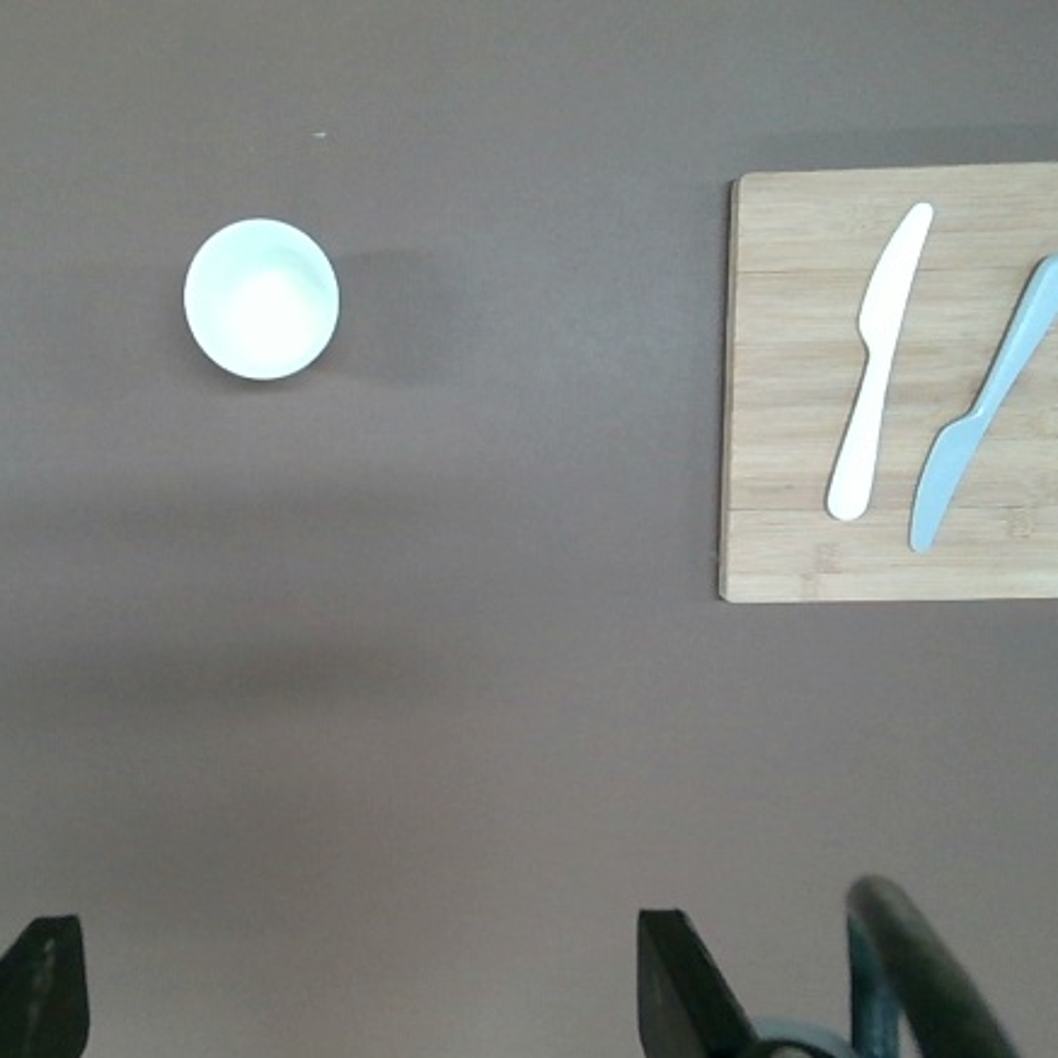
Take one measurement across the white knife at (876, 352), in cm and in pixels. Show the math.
Real size ≈ 16.9 cm
Edge pixels: (838, 519), (908, 212)
Apparent size = √((908 − 838)² + (519 − 212)²) = 315 px
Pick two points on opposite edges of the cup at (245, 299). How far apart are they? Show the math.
Real size ≈ 7.7 cm
Edge pixels: (185, 299), (337, 299)
Apparent size = 337 − 185 = 152 px
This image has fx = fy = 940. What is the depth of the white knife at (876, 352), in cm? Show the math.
Distance from the camera = focal length × real size ÷ apparent size = 940 × 16.9 ÷ 315 = 50.4 cm
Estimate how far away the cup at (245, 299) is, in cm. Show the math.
Distance from the camera = focal length × real size ÷ apparent size = 940 × 7.7 ÷ 152 = 47.6 cm
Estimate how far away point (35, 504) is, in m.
0.566
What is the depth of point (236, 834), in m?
0.601
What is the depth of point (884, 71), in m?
0.502
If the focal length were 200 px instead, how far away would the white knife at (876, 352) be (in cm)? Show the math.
Distance from the camera = focal length × real size ÷ apparent size = 200 × 16.9 ÷ 315 = 10.7 cm
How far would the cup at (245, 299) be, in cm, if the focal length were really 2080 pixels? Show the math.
Distance from the camera = focal length × real size ÷ apparent size = 2080 × 7.7 ÷ 152 = 105.4 cm
